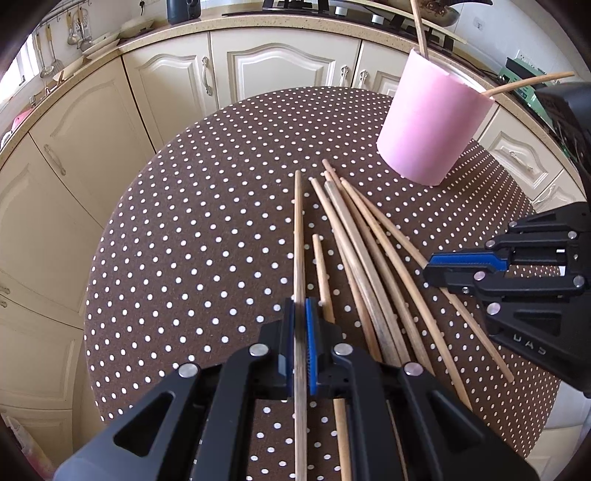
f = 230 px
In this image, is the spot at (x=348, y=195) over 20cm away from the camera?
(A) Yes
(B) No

B

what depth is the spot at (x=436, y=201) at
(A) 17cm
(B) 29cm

A

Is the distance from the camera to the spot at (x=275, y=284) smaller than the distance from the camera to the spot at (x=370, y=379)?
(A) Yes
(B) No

B

